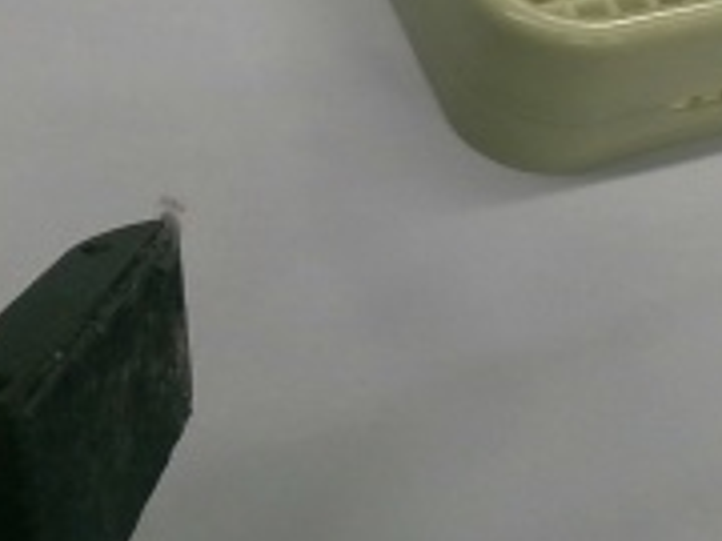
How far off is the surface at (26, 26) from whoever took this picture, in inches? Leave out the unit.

7.3

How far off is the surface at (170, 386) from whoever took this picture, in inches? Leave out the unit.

3.8

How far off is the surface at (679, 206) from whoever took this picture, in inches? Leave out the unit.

6.4

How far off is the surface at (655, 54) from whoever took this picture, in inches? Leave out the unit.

5.8

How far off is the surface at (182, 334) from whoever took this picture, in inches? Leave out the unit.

3.9

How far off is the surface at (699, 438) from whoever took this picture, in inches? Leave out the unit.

5.4

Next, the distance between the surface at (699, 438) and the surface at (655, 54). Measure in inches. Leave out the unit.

2.6

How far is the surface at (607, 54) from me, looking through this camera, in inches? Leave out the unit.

5.7

